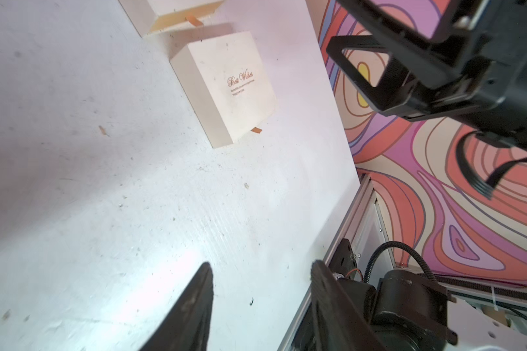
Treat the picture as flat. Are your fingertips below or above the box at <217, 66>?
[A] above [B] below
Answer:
[B]
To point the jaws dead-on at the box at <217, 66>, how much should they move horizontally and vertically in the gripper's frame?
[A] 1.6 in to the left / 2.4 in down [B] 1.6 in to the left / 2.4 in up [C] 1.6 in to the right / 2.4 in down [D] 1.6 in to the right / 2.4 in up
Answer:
[B]
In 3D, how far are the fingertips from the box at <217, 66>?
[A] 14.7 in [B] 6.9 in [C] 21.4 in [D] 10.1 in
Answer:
[B]
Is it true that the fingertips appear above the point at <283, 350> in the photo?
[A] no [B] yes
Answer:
[B]
